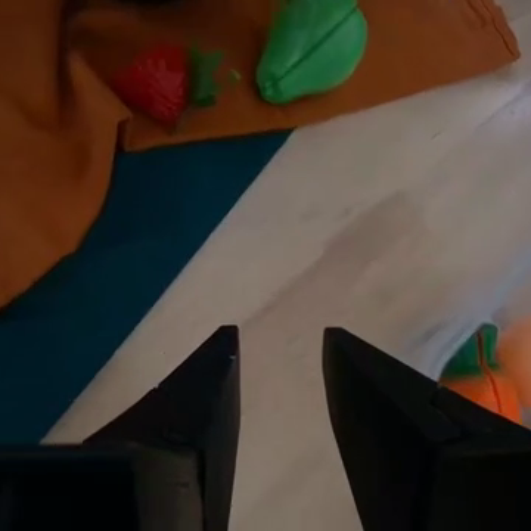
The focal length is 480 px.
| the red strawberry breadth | 2.7 cm |
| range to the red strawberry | 20.3 cm |
